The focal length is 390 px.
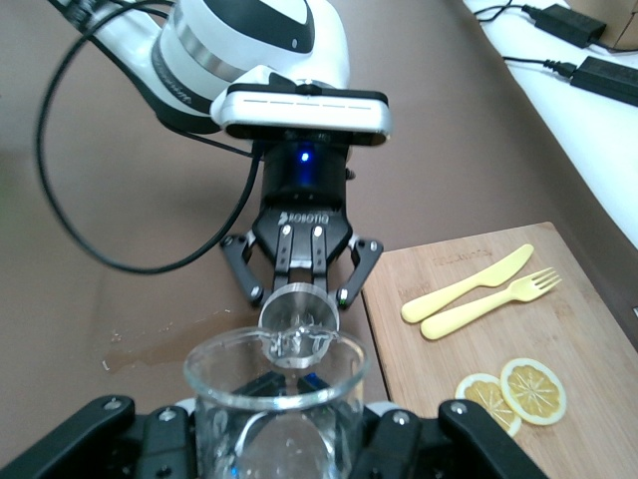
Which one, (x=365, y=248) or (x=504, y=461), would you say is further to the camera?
(x=365, y=248)

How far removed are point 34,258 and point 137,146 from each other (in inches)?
8.82

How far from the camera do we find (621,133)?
1.842 feet

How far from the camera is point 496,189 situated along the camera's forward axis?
0.513 meters

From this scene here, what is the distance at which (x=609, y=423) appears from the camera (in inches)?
13.21

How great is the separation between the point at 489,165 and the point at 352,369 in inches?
18.97

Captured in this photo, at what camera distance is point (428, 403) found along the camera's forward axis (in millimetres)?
354

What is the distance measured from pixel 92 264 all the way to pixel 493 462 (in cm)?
52.6

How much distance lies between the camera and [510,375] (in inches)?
14.06

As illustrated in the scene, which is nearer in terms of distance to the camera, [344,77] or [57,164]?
[344,77]

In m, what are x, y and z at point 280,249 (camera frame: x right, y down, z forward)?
(-0.029, 0.006, 0.278)

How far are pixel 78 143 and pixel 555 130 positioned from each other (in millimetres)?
754

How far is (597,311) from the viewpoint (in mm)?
392

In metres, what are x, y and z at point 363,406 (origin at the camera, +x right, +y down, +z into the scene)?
(0.013, 0.053, 0.123)

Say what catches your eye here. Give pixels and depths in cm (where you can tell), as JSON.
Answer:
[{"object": "glass", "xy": [274, 399]}, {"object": "jigger", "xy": [296, 318], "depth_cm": 25.4}]

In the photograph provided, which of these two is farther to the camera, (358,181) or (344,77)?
(358,181)

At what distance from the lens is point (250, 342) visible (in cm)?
15.3

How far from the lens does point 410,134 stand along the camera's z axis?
0.585 meters
